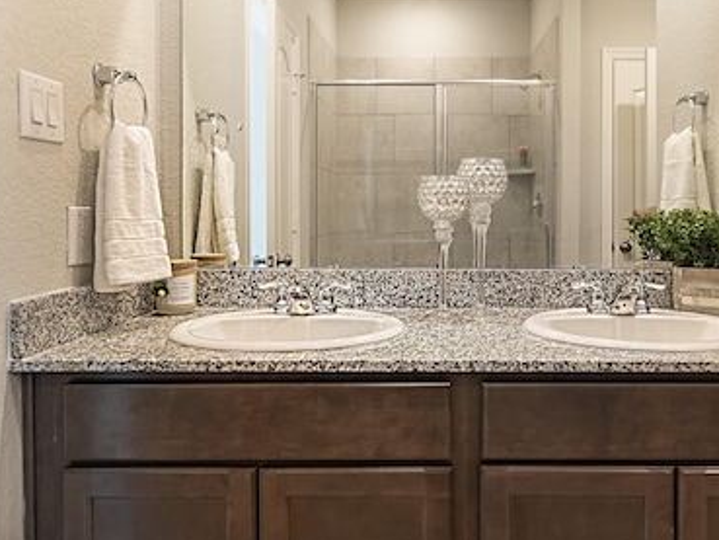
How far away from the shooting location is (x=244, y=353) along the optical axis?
1.35m

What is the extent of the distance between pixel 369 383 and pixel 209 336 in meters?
0.45

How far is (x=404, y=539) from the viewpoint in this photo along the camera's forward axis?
1308 millimetres

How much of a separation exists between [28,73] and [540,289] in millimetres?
1309

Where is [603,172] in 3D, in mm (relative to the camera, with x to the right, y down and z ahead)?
(674, -270, 1825)

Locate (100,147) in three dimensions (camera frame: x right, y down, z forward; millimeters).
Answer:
(-597, -287, 1610)

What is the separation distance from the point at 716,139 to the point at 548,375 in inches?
38.3

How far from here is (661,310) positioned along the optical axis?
1.75 meters

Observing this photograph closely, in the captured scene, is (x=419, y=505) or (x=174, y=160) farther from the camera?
(x=174, y=160)

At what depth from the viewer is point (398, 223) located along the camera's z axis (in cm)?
189

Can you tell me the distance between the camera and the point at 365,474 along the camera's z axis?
131 cm

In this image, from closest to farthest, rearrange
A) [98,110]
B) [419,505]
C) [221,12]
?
1. [419,505]
2. [98,110]
3. [221,12]

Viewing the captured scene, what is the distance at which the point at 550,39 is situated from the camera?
1.80m

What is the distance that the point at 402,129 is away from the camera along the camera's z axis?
1857 mm

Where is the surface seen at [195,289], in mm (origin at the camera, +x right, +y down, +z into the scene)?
(-437, 49, 1881)

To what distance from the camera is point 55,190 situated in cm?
146

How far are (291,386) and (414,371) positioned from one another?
0.23 metres

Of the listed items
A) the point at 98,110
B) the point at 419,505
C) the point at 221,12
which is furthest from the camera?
the point at 221,12

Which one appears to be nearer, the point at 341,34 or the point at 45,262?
the point at 45,262

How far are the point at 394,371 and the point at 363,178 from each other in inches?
28.9

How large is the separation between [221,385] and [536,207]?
38.9 inches

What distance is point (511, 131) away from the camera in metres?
1.83

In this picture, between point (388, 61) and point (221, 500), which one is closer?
point (221, 500)
